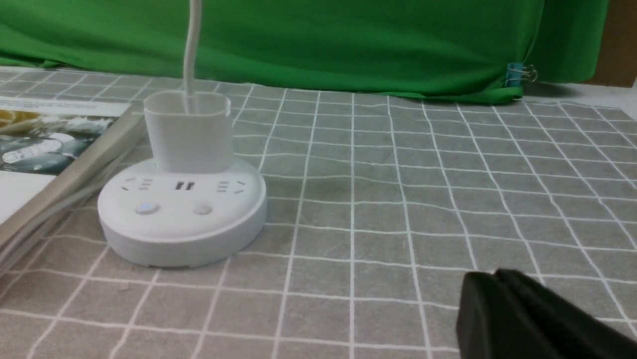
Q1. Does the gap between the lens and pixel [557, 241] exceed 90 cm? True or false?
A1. False.

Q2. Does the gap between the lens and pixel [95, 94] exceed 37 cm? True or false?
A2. True.

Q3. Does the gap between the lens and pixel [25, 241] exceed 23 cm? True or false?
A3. True.

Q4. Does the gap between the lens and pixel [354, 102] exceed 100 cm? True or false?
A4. False.

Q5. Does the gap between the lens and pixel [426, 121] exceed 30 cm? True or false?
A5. True.

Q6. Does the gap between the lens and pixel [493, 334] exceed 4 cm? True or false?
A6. True.

